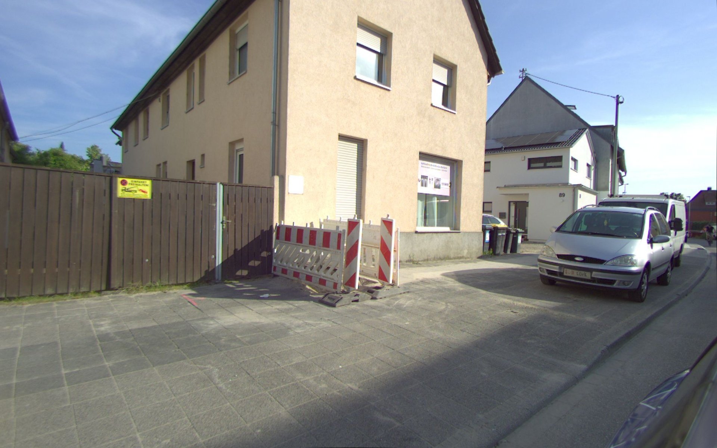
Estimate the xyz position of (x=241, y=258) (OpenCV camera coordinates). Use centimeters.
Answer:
(-209, 70, 691)

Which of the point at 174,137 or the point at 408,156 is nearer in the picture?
the point at 408,156

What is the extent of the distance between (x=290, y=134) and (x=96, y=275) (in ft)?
13.3

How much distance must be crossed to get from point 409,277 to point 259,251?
9.94 ft

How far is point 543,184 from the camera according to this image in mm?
20905

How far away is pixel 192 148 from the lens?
12.0 meters

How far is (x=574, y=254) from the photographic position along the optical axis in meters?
6.95

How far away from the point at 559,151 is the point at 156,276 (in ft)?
72.6

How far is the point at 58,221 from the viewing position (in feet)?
17.0

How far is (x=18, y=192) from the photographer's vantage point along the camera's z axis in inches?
192

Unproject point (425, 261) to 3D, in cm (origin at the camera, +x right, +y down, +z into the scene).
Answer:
(198, 109, 1020)

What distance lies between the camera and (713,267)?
12821 millimetres

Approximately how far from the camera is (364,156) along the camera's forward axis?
350 inches

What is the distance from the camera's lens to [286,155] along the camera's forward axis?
7433 millimetres

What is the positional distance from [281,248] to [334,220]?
3.86 ft

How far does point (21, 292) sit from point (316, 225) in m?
4.77

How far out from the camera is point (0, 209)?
4.75 m

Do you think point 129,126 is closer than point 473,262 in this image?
No

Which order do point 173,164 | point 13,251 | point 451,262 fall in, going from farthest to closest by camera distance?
point 173,164, point 451,262, point 13,251

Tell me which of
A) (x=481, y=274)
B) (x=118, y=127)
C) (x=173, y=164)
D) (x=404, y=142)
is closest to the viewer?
(x=481, y=274)

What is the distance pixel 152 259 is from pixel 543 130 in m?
31.3

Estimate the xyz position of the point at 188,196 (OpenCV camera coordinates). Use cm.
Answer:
(-280, -38, 630)

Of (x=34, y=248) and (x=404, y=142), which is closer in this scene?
(x=34, y=248)
